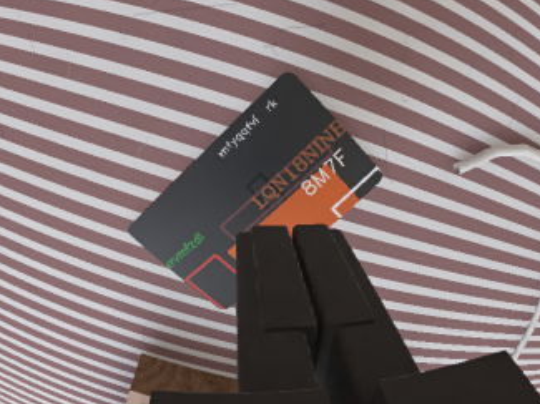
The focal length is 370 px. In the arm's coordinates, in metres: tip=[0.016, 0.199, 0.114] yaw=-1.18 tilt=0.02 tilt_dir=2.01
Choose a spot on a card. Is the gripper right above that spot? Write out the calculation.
Card: at (255, 185)
Going straight down, the gripper lands at: (277, 209)
Error right in the picture ≈ -0.008 m
Error up in the picture ≈ 0.010 m
Picture right, in the arm's axes = (cos(yaw), sin(yaw)) = (cos(-1.18), sin(-1.18)) = (0.381, -0.925)
Picture up, in the arm's axes = (-sin(yaw), cos(yaw)) = (0.925, 0.381)
Move = error right · picture right + error up · picture up = -0.008 · (0.381, -0.925) + 0.010 · (0.925, 0.381) = (0.006, 0.011) m
New position = tip + move = (0.016, 0.199) + (0.006, 0.011) = (0.022, 0.210) m
Distance to move = √(0.006² + 0.011²) = 0.013 m
Lined up (within 0.02 m)? 0.013 < 0.02, so yes
